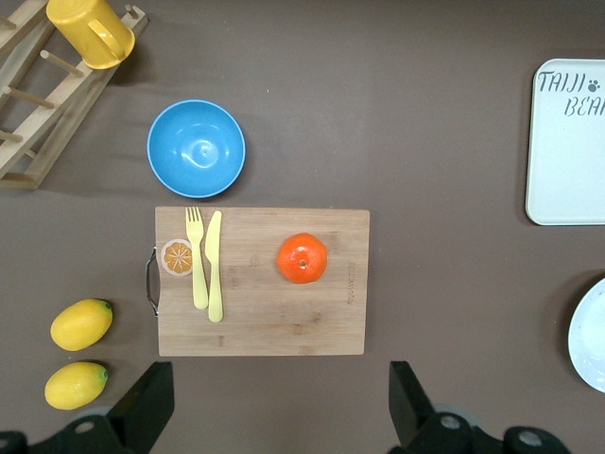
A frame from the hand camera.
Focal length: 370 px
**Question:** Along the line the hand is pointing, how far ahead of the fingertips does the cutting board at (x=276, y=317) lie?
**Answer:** The cutting board at (x=276, y=317): 409 millimeters.

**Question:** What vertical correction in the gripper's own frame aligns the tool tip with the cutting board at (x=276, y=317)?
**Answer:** Shift 111 millimeters down.

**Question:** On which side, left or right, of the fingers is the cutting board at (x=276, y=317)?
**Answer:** It's left for the cutting board at (x=276, y=317).

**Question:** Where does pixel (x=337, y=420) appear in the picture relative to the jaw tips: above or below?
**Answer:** Pixel (x=337, y=420) appears below the jaw tips in the picture.

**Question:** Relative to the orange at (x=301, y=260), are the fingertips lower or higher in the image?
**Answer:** The fingertips are lower in the image.

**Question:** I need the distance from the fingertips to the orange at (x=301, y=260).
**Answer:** Estimated at 354 millimeters.

